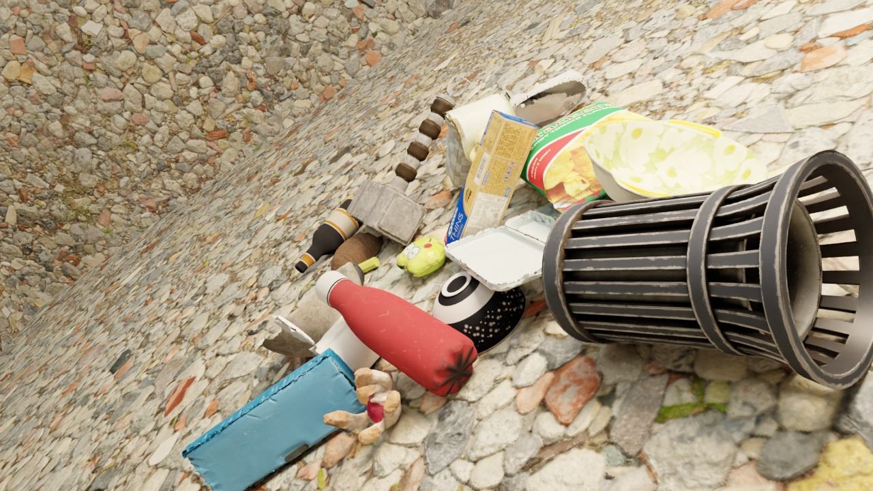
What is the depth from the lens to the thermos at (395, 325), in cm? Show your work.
Opposite edges: (320, 277), (470, 377)
Actual size across the view ~ 21.8 cm
Size in the image = sqrt((470 - 320)**2 + (377 - 277)**2) = 180 px
Focal length ~ 630 px
Distance from the camera = focal length * actual size / size in the image = 630 * 21.8 / 180 = 76.3 cm
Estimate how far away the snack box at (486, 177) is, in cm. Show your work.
Opposite edges: (498, 111), (447, 244)
Actual size across the view ~ 19.9 cm
Size in the image = sqrt((498 - 447)**2 + (244 - 111)**2) = 142 px
Distance from the camera = focal length * actual size / size in the image = 630 * 19.9 / 142 = 88.3 cm
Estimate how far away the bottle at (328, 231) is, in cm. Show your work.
Opposite edges: (295, 268), (350, 215)
Actual size across the view ~ 15.5 cm
Size in the image = sqrt((350 - 295)**2 + (268 - 215)**2) = 76 px
Distance from the camera = focal length * actual size / size in the image = 630 * 15.5 / 76 = 128.5 cm
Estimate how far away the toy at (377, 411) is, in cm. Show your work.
Opposite edges: (387, 372), (347, 430)
Actual size across the view ~ 8.2 cm
Size in the image = sqrt((387 - 347)**2 + (430 - 372)**2) = 70 px
Distance from the camera = focal length * actual size / size in the image = 630 * 8.2 / 70 = 73.8 cm
